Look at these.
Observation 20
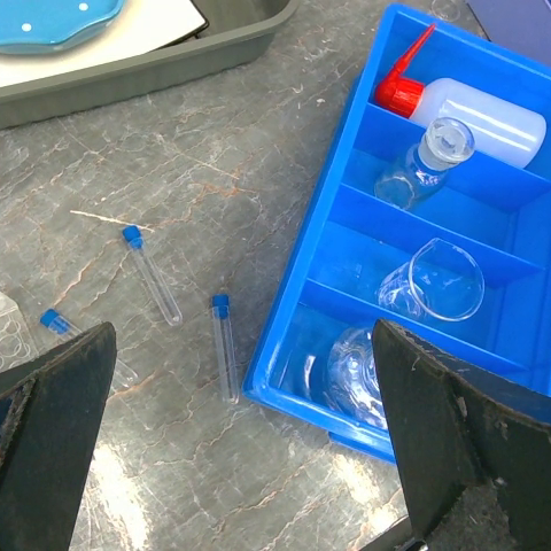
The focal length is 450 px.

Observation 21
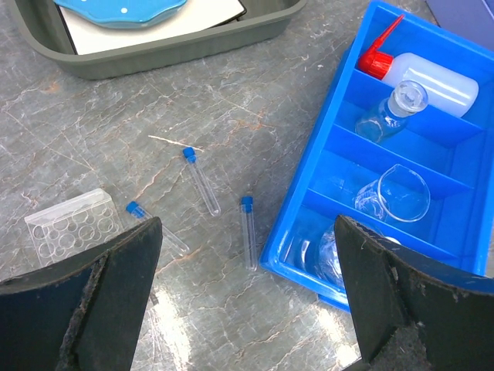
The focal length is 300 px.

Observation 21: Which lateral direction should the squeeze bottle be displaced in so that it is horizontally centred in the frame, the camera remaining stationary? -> left
